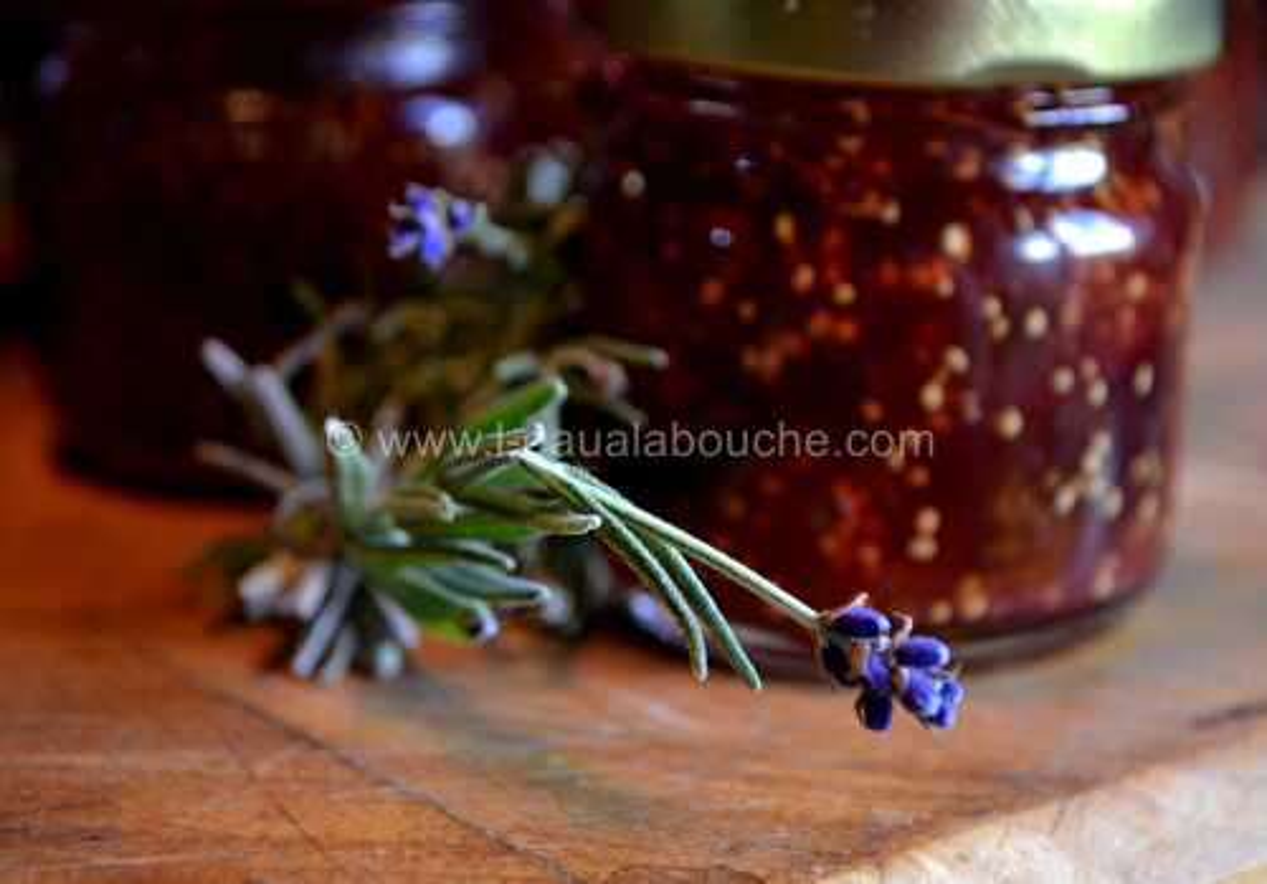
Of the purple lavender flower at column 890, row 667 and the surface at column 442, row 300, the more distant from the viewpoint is the surface at column 442, row 300.
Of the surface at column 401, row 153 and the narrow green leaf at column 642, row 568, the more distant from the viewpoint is the surface at column 401, row 153.
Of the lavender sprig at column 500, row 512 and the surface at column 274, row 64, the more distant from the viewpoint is the surface at column 274, row 64.
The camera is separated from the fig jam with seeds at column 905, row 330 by 13.2 inches.
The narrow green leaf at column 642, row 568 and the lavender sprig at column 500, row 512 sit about 1.2 inches from each other.
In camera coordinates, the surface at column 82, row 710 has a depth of 13.6 inches.
